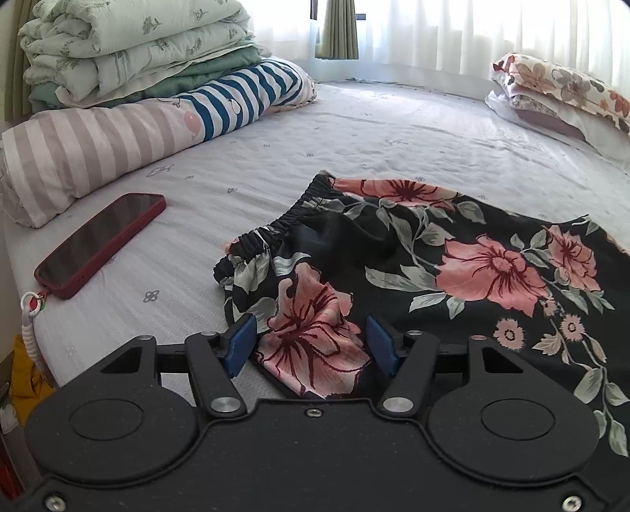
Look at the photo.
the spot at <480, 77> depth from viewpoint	119.2 cm
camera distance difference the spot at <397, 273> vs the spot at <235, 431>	14.8 cm
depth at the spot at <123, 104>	37.2 cm
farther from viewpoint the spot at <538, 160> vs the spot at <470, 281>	the spot at <538, 160>
